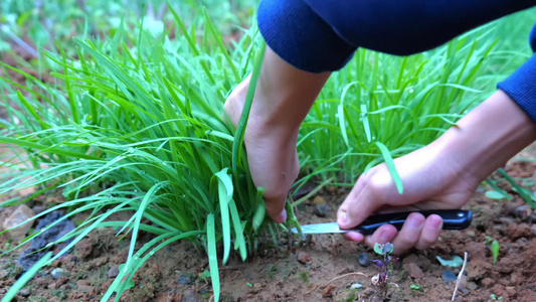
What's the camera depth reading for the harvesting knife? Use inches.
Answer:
24.9
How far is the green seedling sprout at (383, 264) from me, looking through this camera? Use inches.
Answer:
23.6
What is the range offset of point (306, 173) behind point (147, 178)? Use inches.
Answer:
5.0
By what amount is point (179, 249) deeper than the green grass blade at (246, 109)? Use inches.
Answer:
4.7
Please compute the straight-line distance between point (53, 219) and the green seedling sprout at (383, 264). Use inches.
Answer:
12.4
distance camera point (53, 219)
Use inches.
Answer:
27.4
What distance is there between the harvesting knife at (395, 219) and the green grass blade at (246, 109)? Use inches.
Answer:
7.5
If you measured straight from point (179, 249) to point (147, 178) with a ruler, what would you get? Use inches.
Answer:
2.9
